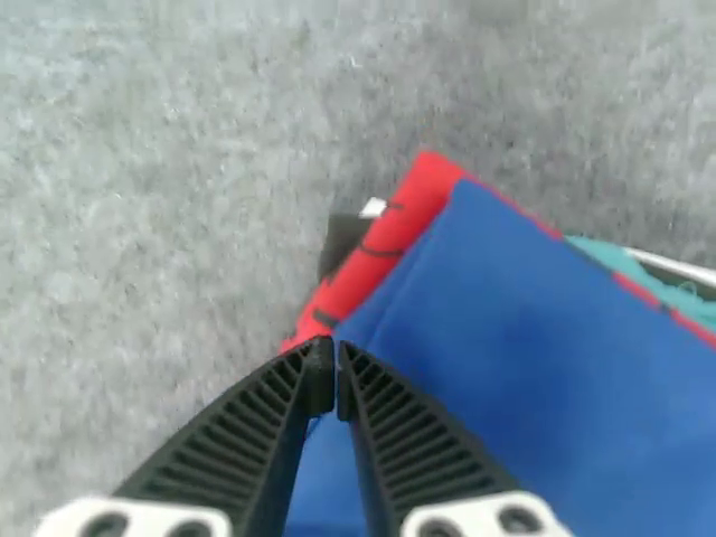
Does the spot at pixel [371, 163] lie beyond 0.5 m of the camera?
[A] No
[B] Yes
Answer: A
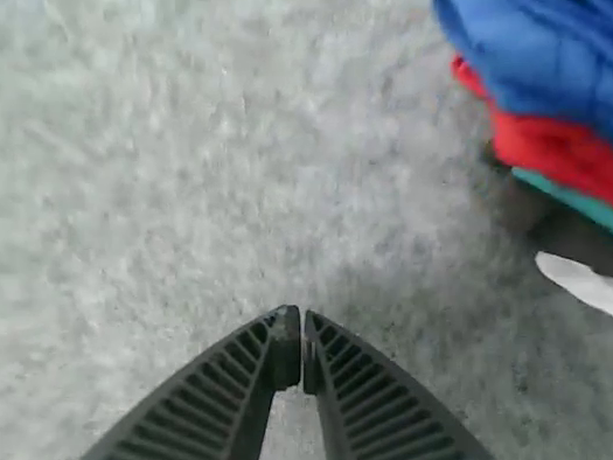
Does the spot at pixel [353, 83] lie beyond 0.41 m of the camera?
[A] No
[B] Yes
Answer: A
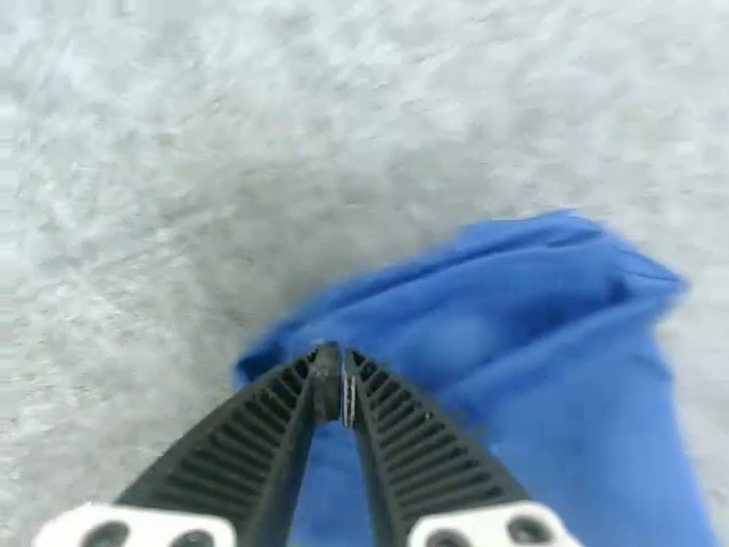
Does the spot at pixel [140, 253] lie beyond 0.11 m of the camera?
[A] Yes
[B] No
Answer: A
